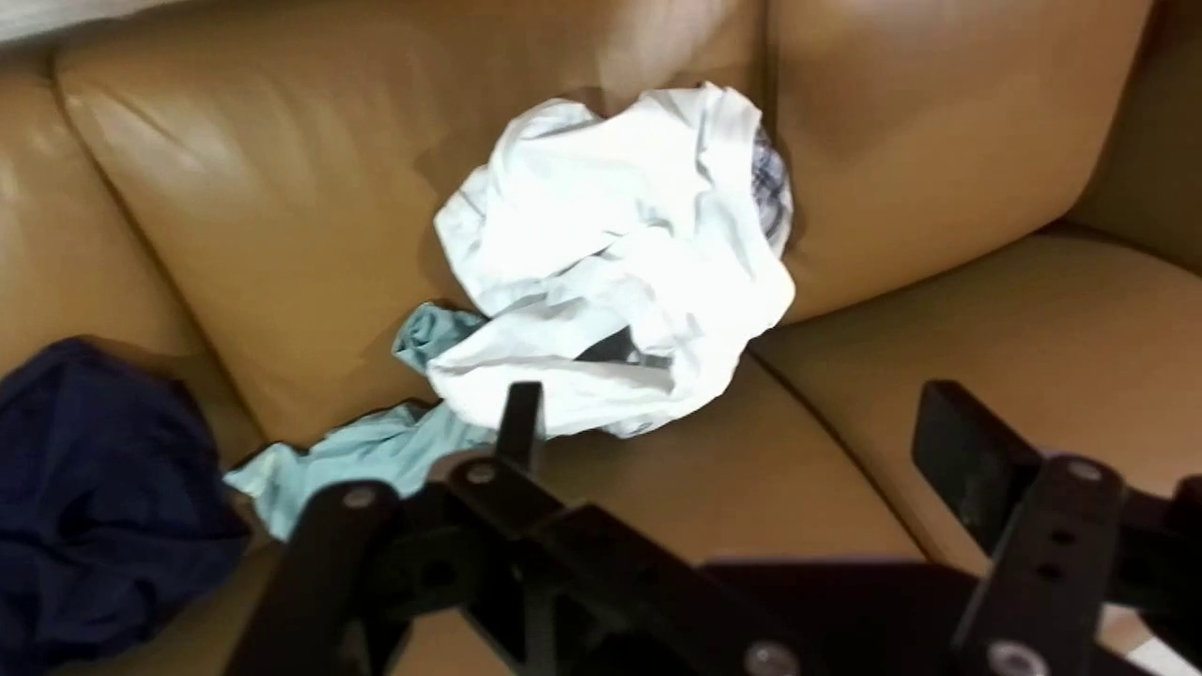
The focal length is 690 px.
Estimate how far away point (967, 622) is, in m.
0.07
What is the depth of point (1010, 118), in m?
0.82
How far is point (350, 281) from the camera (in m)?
0.61
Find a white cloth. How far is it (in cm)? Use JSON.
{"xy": [598, 228], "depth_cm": 56.3}
